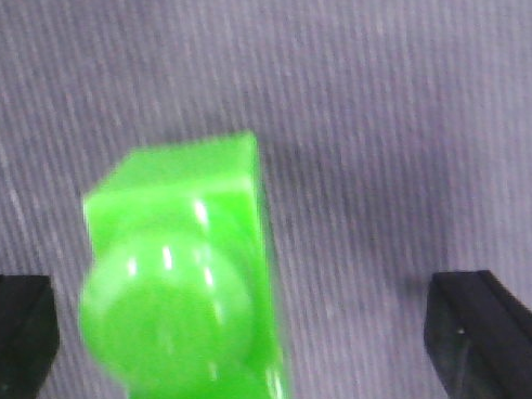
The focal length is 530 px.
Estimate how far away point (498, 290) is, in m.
0.097
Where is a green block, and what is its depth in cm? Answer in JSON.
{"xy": [186, 288], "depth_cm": 7.2}
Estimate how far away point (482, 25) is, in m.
0.108
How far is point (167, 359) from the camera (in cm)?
7.4
